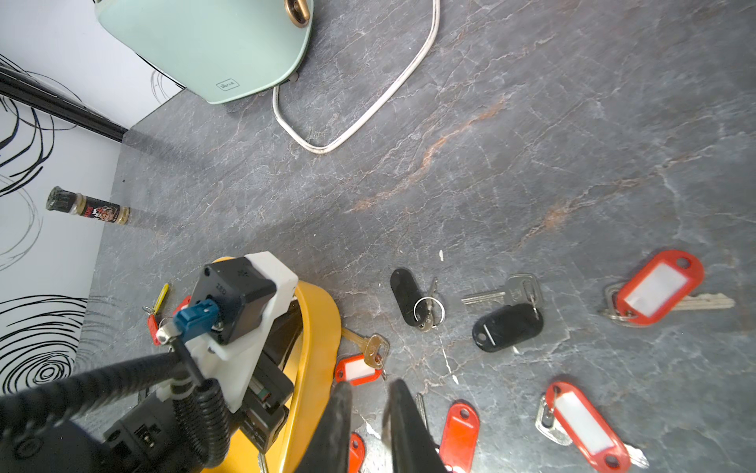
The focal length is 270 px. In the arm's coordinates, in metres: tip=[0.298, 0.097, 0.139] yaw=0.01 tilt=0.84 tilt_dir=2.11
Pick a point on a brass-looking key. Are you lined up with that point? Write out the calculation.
Brass-looking key: pixel (374, 345)
Where the gripper would land if it went straight down: (455, 342)
Gap right in the image ≈ -0.071 m
Gap up in the image ≈ -0.007 m
Image right, in the arm's axes = (cos(yaw), sin(yaw)) = (cos(0.01), sin(0.01)) = (1.000, 0.010)
Image up, in the arm's axes = (-sin(yaw), cos(yaw)) = (-0.010, 1.000)
Move = gap right · image right + gap up · image up = -0.071 · (1.000, 0.010) + (-0.007) · (-0.010, 1.000) = (-0.071, -0.008) m
New position = tip + move = (0.298, 0.097) + (-0.071, -0.008) = (0.227, 0.089) m
Length of the move = √((-0.071)² + (-0.008)²) = 0.071 m
Lined up (within 0.02 m)? 0.071 ≥ 0.02, so no
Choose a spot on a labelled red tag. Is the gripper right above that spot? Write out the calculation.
Labelled red tag: pixel (589, 431)
Where the gripper would land if it went straight down: (455, 342)
Gap right in the image ≈ 0.077 m
Gap up in the image ≈ -0.041 m
Image right, in the arm's axes = (cos(yaw), sin(yaw)) = (cos(0.01), sin(0.01)) = (1.000, 0.010)
Image up, in the arm's axes = (-sin(yaw), cos(yaw)) = (-0.010, 1.000)
Move = gap right · image right + gap up · image up = 0.077 · (1.000, 0.010) + (-0.041) · (-0.010, 1.000) = (0.077, -0.040) m
New position = tip + move = (0.298, 0.097) + (0.077, -0.040) = (0.375, 0.057) m
Length of the move = √(0.077² + (-0.040)²) = 0.087 m
Lined up (within 0.02 m)? 0.087 ≥ 0.02, so no
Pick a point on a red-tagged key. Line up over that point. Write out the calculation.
Red-tagged key: pixel (670, 276)
Where the gripper would land if it went straight down: (455, 342)
Gap right in the image ≈ 0.127 m
Gap up in the image ≈ 0.043 m
Image right, in the arm's axes = (cos(yaw), sin(yaw)) = (cos(0.01), sin(0.01)) = (1.000, 0.010)
Image up, in the arm's axes = (-sin(yaw), cos(yaw)) = (-0.010, 1.000)
Move = gap right · image right + gap up · image up = 0.127 · (1.000, 0.010) + 0.043 · (-0.010, 1.000) = (0.127, 0.044) m
New position = tip + move = (0.298, 0.097) + (0.127, 0.044) = (0.425, 0.141) m
Length of the move = √(0.127² + 0.044²) = 0.134 m
Lined up before moving (within 0.02 m)? 0.134 ≥ 0.02, so no
